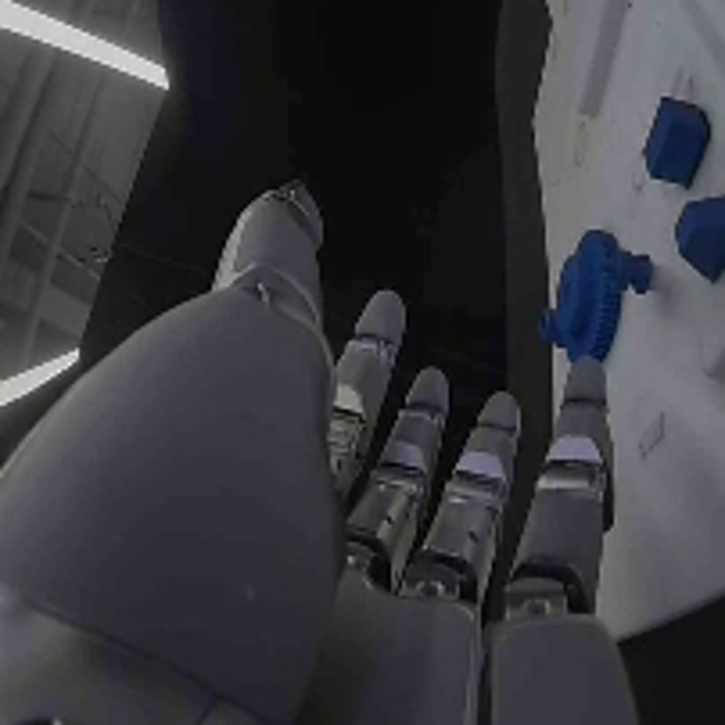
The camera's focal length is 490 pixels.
Operator: How far from the camera would you say the spot at (583, 299) is (inches)? Round it. Answer in a sentence.
Robot: The spot at (583, 299) sits about 10 inches away.
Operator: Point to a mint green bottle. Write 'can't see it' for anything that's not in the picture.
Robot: can't see it
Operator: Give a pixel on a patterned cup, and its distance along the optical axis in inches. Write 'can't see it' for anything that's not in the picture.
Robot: can't see it
Operator: From the camera's point of view, is the spot at (619, 367) or the spot at (593, 163) farther away? Tell me briefly.
Robot: The spot at (593, 163).
